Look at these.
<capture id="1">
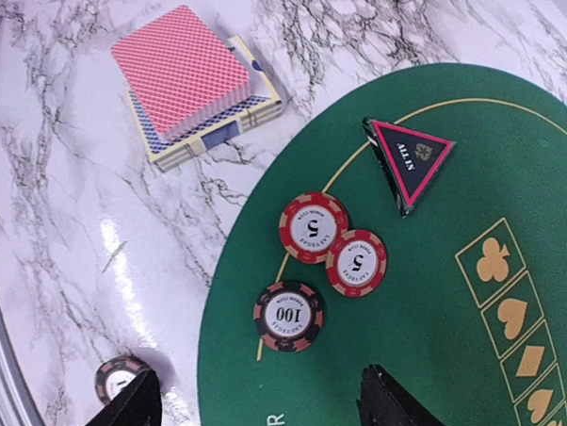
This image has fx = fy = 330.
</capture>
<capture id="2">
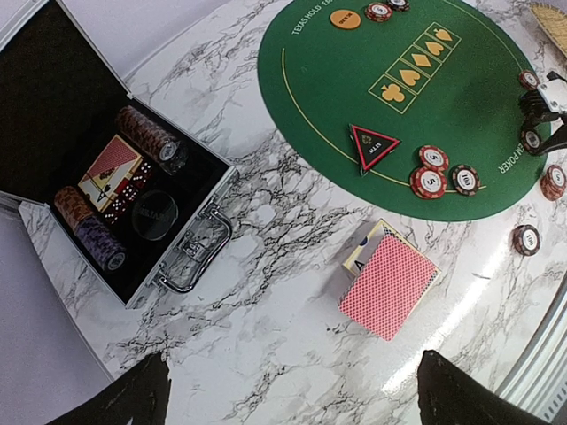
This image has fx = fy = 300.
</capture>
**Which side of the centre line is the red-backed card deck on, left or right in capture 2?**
Right

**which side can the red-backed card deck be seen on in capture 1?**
Left

